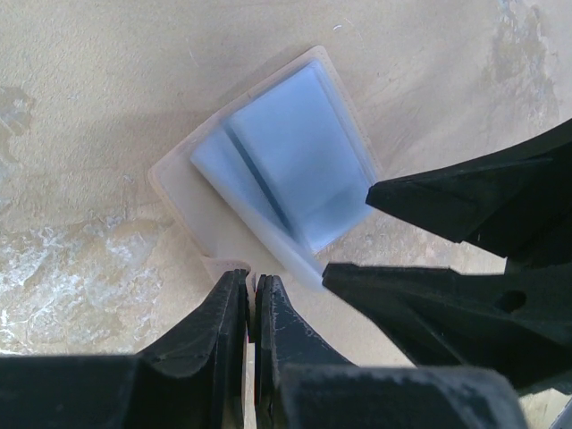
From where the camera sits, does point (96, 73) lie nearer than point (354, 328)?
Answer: Yes
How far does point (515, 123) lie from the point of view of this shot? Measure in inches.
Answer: About 13.8 in
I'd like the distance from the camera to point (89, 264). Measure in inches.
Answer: About 7.5 in
